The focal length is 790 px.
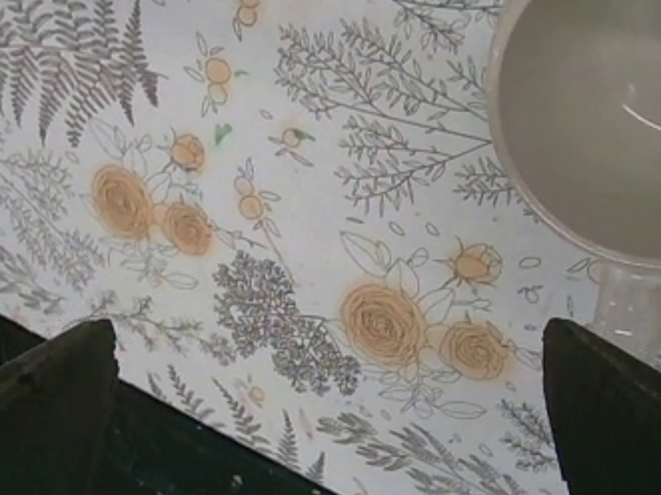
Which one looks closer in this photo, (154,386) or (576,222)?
(576,222)

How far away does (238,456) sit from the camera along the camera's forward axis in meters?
0.42

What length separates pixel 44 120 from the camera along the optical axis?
39.5 cm

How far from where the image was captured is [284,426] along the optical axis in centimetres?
39.4

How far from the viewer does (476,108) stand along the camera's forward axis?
0.28m

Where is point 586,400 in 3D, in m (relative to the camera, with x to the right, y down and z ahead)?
(0.040, 0.024, 0.123)

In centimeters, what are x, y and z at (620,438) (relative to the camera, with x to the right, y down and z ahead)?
(4.0, 2.6, 10.8)

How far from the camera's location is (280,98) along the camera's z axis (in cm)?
31.8

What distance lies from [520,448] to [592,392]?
0.22 meters

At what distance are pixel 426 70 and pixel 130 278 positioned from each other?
204mm

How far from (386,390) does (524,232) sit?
105mm

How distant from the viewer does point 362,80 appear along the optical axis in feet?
0.97

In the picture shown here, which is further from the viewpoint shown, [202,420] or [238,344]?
[202,420]

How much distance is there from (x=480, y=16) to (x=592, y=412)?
17.8 cm

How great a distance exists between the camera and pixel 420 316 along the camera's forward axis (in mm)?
326

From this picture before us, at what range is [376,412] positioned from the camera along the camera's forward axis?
14.15 inches

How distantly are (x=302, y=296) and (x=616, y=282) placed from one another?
17.9cm

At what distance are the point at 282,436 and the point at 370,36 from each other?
20.9 cm

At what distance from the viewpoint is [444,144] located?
290 mm

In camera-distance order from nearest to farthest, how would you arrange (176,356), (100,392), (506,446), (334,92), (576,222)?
(100,392)
(576,222)
(334,92)
(506,446)
(176,356)

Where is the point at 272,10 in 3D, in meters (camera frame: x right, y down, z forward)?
(-0.022, -0.092, 0.304)

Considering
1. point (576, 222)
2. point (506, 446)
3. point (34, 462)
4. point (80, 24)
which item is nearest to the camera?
point (34, 462)

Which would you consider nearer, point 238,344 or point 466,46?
point 466,46
